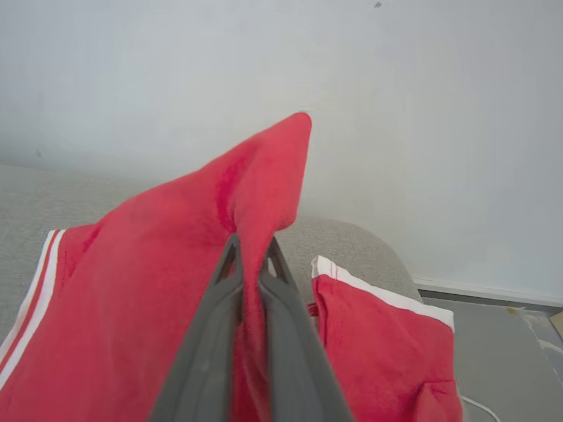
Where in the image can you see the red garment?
[132,305]

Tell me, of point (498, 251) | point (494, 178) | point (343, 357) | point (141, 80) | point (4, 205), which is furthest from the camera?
point (498, 251)

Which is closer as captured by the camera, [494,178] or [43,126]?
[43,126]

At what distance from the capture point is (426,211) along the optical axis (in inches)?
20.56

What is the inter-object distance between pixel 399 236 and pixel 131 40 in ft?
1.697

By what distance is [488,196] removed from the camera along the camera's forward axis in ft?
1.668

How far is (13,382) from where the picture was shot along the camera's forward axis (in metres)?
0.157

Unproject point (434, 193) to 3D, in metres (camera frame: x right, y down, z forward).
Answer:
(0.252, -0.029, 0.497)

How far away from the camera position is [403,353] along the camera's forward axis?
0.686 feet

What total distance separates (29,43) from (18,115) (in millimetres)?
103

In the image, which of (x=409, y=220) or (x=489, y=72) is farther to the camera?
(x=409, y=220)

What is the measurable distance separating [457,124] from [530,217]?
0.912 ft

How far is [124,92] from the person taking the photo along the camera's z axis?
0.360 metres

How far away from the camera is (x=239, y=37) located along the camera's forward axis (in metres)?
0.334

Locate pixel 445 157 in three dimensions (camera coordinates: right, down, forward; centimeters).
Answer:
(24.5, -7.9, 45.5)

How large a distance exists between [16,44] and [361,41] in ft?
1.306

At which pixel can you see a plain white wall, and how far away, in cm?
(121,71), 34.4 cm

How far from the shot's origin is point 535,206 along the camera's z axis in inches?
20.74

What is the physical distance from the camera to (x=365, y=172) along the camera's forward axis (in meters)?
0.463
